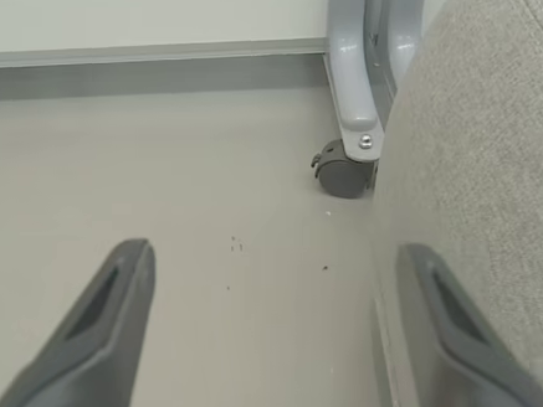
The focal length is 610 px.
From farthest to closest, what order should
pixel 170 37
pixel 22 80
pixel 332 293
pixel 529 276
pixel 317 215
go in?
pixel 22 80 → pixel 170 37 → pixel 317 215 → pixel 332 293 → pixel 529 276

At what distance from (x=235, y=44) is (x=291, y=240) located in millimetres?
263

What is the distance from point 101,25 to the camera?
69.0 cm

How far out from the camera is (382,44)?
27.29 inches

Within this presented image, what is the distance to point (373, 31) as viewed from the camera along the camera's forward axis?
2.287 ft

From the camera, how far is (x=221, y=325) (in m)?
0.53

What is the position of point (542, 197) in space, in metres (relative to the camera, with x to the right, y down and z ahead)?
(0.094, -0.002, 0.213)

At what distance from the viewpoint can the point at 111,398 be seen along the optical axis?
8.5 cm

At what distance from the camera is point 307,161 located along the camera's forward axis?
2.221ft

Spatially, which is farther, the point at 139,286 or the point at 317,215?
the point at 317,215

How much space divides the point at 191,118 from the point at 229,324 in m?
0.30

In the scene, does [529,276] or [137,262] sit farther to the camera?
[529,276]

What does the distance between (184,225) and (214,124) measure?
0.530 feet

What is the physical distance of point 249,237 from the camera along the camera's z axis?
0.60 metres

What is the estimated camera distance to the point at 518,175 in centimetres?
22.7

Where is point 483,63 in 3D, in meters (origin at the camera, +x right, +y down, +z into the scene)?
(0.094, -0.062, 0.273)

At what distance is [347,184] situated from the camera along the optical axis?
2.062 feet

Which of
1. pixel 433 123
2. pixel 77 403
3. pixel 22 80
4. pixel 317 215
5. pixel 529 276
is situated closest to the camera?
pixel 77 403

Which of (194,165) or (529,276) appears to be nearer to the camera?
(529,276)

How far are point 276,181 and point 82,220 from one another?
20.7cm

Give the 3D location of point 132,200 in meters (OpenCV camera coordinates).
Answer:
(-0.147, -0.003, 0.640)

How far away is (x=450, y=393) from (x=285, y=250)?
1.661 ft

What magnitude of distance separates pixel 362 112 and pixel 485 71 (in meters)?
0.36
